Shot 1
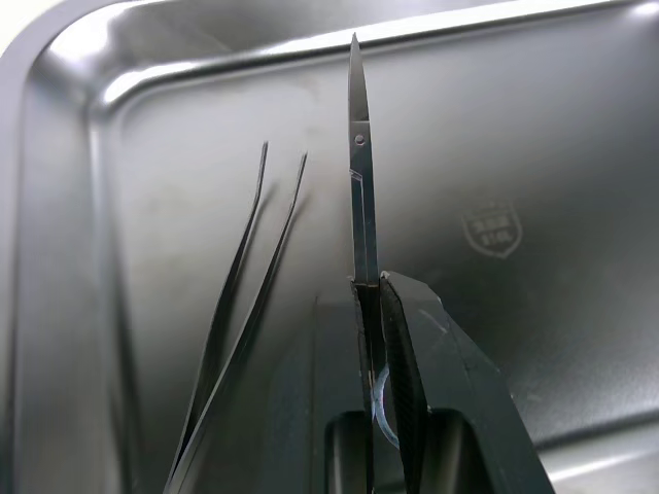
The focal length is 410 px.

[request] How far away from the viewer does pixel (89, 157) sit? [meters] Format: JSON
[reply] {"estimate_m": 0.156}
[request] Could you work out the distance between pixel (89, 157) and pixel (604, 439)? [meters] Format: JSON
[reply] {"estimate_m": 0.198}
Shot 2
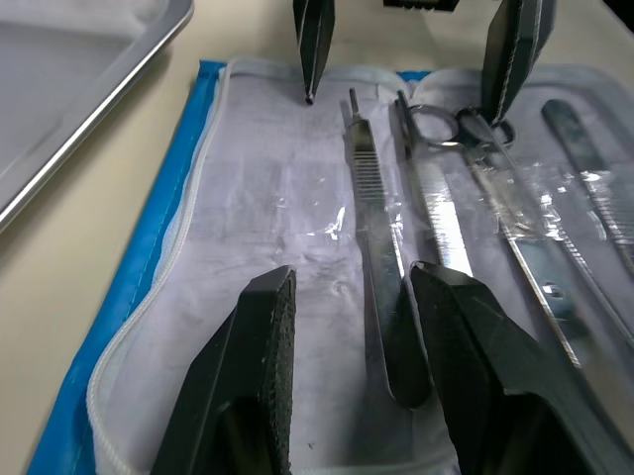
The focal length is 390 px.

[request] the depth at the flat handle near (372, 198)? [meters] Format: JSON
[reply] {"estimate_m": 0.130}
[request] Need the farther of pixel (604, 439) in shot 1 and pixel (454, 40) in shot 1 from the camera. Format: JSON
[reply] {"estimate": "pixel (454, 40) in shot 1"}
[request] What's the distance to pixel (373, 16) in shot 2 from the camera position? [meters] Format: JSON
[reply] {"estimate_m": 0.226}
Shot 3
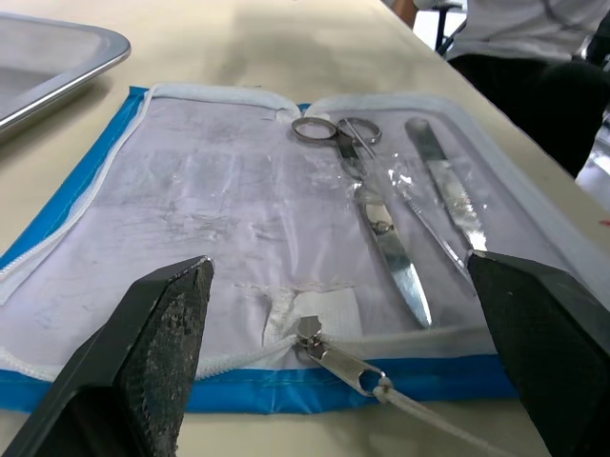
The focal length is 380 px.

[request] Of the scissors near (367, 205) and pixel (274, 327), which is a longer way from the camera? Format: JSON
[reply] {"estimate": "scissors near (367, 205)"}
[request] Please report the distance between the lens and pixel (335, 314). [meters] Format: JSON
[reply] {"estimate_m": 0.111}
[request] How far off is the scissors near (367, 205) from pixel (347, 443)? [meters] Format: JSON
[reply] {"estimate_m": 0.085}
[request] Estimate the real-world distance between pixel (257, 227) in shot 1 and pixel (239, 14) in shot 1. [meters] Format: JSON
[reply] {"estimate_m": 0.088}
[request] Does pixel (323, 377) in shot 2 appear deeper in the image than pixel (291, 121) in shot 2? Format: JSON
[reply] {"estimate": false}
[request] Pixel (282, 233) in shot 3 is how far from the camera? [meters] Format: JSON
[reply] {"estimate_m": 0.136}
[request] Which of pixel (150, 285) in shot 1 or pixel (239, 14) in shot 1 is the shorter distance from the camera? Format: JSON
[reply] {"estimate": "pixel (150, 285) in shot 1"}
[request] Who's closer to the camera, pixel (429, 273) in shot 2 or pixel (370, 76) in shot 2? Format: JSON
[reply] {"estimate": "pixel (429, 273) in shot 2"}
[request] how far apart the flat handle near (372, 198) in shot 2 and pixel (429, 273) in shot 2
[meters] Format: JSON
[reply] {"estimate_m": 0.049}
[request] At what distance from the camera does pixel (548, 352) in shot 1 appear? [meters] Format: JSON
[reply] {"estimate_m": 0.126}
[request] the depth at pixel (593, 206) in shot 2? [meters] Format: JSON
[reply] {"estimate_m": 0.129}
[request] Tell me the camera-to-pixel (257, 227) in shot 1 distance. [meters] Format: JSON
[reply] {"estimate_m": 0.150}
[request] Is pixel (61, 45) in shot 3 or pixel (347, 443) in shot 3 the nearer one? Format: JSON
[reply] {"estimate": "pixel (347, 443) in shot 3"}
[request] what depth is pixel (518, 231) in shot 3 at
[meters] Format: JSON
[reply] {"estimate_m": 0.144}
